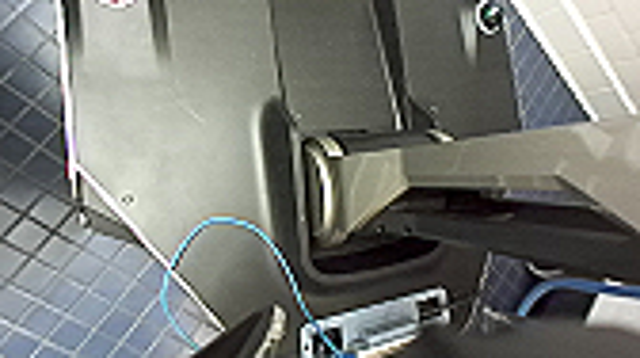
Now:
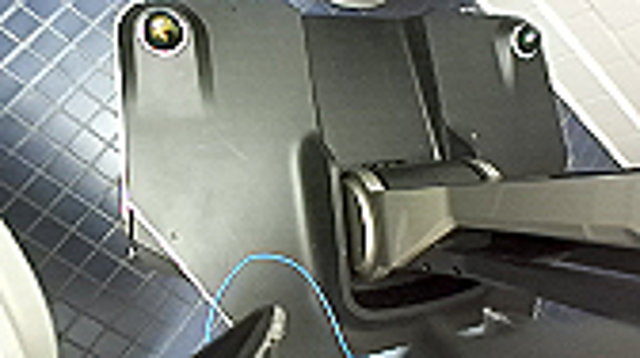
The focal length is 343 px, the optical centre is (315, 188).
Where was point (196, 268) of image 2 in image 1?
[150, 234]
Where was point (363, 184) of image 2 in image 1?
[323, 149]
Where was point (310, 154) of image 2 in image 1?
[272, 120]
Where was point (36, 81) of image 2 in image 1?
out of view
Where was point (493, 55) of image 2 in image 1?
[458, 29]
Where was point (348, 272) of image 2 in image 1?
[307, 237]
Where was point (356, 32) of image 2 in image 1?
out of view
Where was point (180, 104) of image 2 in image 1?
[133, 61]
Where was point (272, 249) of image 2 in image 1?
[231, 214]
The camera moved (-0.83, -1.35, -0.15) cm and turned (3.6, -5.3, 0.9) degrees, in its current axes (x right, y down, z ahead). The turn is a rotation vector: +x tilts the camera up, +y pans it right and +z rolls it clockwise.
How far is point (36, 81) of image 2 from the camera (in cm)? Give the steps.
Match in image 1: out of view, so can't triangulate
Depth by eye ≈ 59.1 cm
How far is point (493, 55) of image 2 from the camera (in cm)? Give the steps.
Match in image 1: (458, 29)
Lens distortion: small
Corrected for the turn = (458, 29) rotated by (-3.6, 5.3, -0.9) degrees = (490, 46)
Disparity in y = 46 − 55 = -9 px, too small to triangulate
Depth by eye ≈ 52.1 cm
